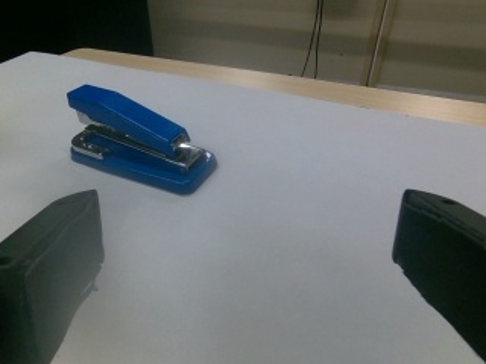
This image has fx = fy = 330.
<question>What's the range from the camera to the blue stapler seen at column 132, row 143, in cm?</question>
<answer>27.1 cm.</answer>
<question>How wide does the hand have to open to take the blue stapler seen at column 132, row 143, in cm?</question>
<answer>5.8 cm.</answer>
